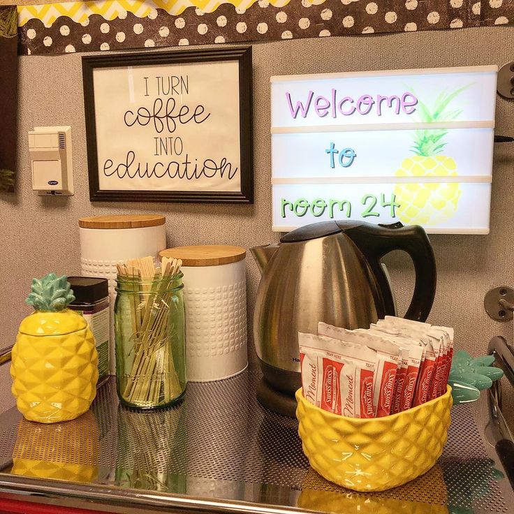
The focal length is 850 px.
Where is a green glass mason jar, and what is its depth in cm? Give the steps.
Pixel: (149, 341)
Edges: (148, 278), (151, 407)
Span in pixels = sqrt((151 - 148)**2 + (407 - 278)**2) = 129 px
Physical span ~ 16.0 cm
Depth = focal length * physical span / span in pixels = 850 * 16.0 / 129 = 105.4 cm
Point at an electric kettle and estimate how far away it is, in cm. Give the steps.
Pixel: (329, 292)
Edges: (256, 349), (420, 226)
Span in pixels = sqrt((420 - 256)**2 + (349 - 226)**2) = 205 px
Physical span ~ 24.3 cm
Depth = focal length * physical span / span in pixels = 850 * 24.3 / 205 = 100.8 cm
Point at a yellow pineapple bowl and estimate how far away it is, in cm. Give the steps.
Pixel: (374, 443)
Edges: (303, 448), (445, 439)
Span in pixels = sqrt((445 - 303)**2 + (448 - 439)**2) = 142 px
Physical span ~ 14.7 cm
Depth = focal length * physical span / span in pixels = 850 * 14.7 / 142 = 88.0 cm
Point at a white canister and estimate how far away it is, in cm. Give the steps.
Pixel: (119, 249)
Edges: (110, 372), (130, 214)
Span in pixels = sqrt((130 - 110)**2 + (372 - 214)**2) = 159 px
Physical span ~ 21.8 cm
Depth = focal length * physical span / span in pixels = 850 * 21.8 / 159 = 116.5 cm
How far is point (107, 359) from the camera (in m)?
1.144
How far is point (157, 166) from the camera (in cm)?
126.7
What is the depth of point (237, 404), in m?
1.081
